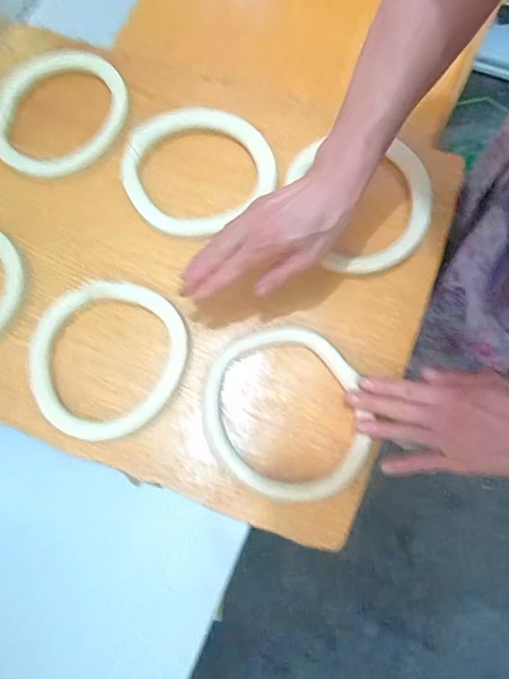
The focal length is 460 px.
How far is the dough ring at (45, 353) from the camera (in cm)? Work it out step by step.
Edges: (101, 280), (101, 441)
Real span ≈ 15.9 cm
Span in pixels = 441 - 280 = 161 px
Depth = focal length * real span / span in pixels = 460 * 15.9 / 161 = 45.4 cm
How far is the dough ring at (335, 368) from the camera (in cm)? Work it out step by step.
Edges: (286, 326), (286, 501)
Real span ≈ 16.6 cm
Span in pixels = 501 - 326 = 175 px
Depth = focal length * real span / span in pixels = 460 * 16.6 / 175 = 43.6 cm
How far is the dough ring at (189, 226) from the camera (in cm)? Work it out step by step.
Edges: (121, 172), (277, 172)
Real span ≈ 17.3 cm
Span in pixels = 277 - 121 = 156 px
Depth = focal length * real span / span in pixels = 460 * 17.3 / 156 = 51.0 cm
